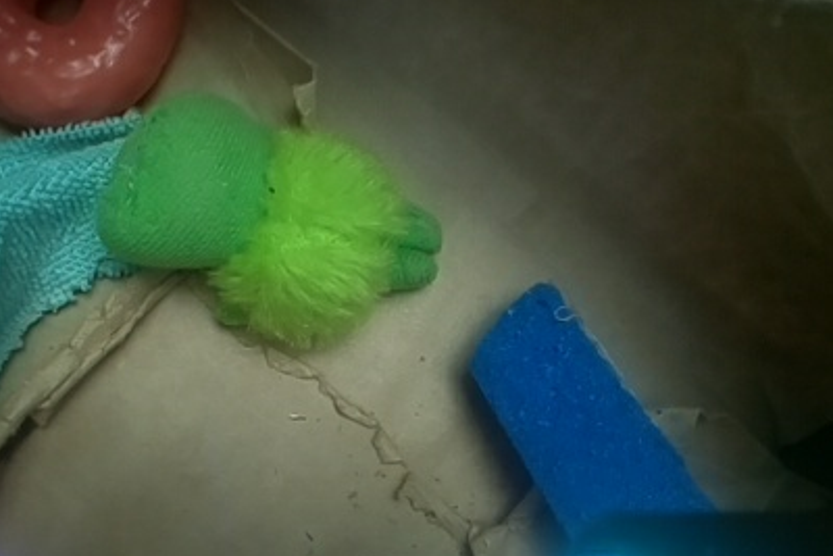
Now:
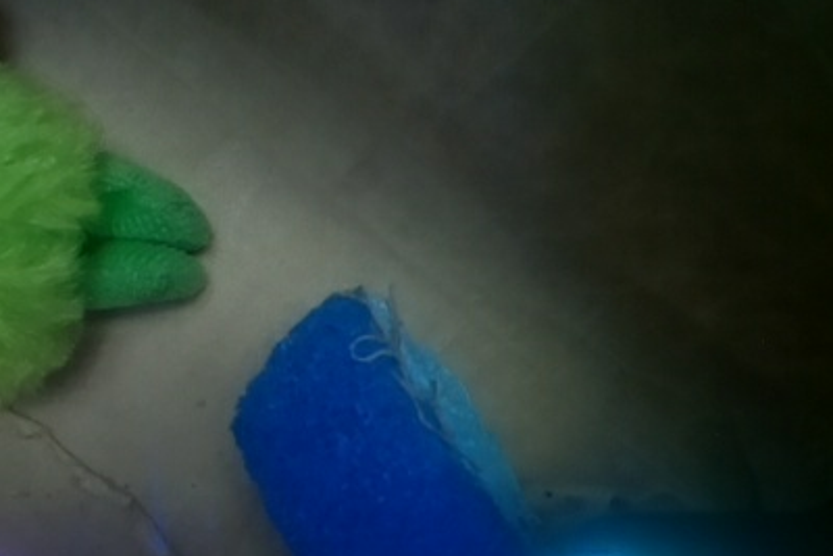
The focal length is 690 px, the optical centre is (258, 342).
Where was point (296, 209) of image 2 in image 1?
[490, 237]
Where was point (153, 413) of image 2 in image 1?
[396, 360]
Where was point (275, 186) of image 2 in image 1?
[478, 222]
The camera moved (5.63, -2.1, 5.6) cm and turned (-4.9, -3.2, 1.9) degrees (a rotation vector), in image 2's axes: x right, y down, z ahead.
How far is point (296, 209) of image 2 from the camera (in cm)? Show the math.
Same point in image 1: (490, 237)
Lens distortion: small
Corrected for the turn = (490, 237) rotated by (4.9, 3.2, -1.9) degrees = (534, 164)
Disparity in x = 534 - 296 = 238 px
Pixels from centre = 534 - 258 = 276 px
Depth = (focal length · move right - pixels from centre · move ahead) / disparity = (690 · 5.63 - 276 · 5.6) / 238 = (3884.7 - 1545.6) / 238 = 2339.1 / 238 = 9.8 cm
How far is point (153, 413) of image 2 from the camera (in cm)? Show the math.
Same point in image 1: (396, 360)
Lens distortion: small
Corrected for the turn = (396, 360) rotated by (4.9, 3.2, -1.9) degrees = (436, 295)
Disparity in x = 436 - 153 = 283 px
Pixels from centre = 436 - 258 = 178 px
Depth = (focal length · move right - pixels from centre · move ahead) / disparity = (690 · 5.63 - 178 · 5.6) / 283 = (3884.7 - 996.8) / 283 = 2887.9 / 283 = 10.2 cm
